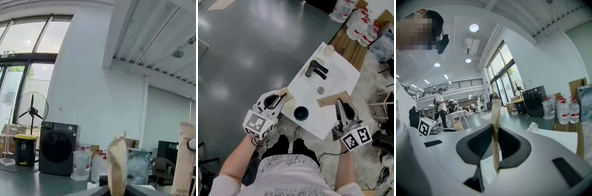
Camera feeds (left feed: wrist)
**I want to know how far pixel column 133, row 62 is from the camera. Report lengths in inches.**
Around 112.9 inches

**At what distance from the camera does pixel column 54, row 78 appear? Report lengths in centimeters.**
Around 272.8 centimeters

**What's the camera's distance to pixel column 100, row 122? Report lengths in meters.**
Around 2.500 meters

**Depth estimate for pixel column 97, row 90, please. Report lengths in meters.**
Around 2.698 meters

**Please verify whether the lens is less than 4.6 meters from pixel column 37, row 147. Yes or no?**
Yes

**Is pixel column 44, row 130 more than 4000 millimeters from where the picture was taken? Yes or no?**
No

